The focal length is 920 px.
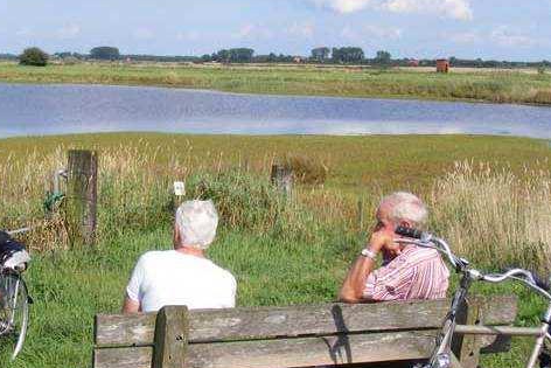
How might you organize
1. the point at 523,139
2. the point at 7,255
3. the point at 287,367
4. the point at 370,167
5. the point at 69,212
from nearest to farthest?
1. the point at 287,367
2. the point at 7,255
3. the point at 69,212
4. the point at 370,167
5. the point at 523,139

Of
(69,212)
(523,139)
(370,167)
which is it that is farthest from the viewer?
(523,139)

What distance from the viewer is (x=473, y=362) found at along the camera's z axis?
4.35 metres

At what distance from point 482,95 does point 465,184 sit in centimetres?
6997

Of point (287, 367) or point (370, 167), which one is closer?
point (287, 367)

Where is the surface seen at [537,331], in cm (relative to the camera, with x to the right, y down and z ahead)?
(114, 65, 412)

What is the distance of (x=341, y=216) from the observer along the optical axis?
41.2ft

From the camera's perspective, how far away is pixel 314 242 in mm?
11124

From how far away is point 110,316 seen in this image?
3.71m

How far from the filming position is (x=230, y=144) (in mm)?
29997

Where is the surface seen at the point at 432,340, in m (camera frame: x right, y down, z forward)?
(0.73, 0.73, 4.36)

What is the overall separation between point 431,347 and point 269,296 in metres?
3.93

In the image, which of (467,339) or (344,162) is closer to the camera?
(467,339)

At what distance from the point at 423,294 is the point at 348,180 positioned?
16994 millimetres

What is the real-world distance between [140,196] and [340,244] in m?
2.45

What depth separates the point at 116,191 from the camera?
1073cm

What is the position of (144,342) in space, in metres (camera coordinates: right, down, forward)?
(-0.55, 0.67, 3.82)

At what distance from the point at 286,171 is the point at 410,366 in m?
7.48

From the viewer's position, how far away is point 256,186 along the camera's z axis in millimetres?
11692

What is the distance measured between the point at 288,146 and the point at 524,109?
4007cm

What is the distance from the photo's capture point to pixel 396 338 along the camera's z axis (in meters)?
4.29

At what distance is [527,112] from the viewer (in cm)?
6177
